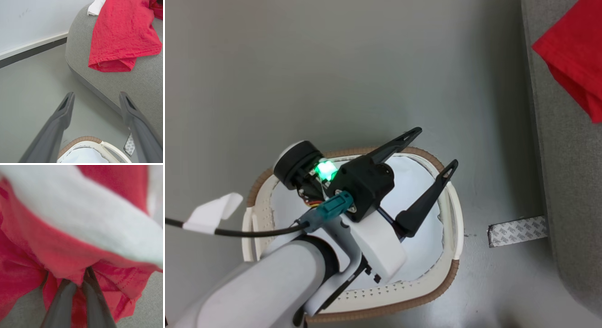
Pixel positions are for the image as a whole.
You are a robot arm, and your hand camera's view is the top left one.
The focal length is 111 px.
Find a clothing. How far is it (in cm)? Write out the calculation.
Location: (123, 38)
Edge pixels: (93, 30), (159, 40)
Apparent span = √((159 - 93)² + (40 - 30)²) = 67 px
Actual span ≈ 17.6 cm
Depth = focal length · actual span / apparent span = 111 · 17.6 / 67 = 29.2 cm
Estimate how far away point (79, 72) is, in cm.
43.6
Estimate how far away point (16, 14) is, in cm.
39.4
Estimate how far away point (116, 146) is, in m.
0.431
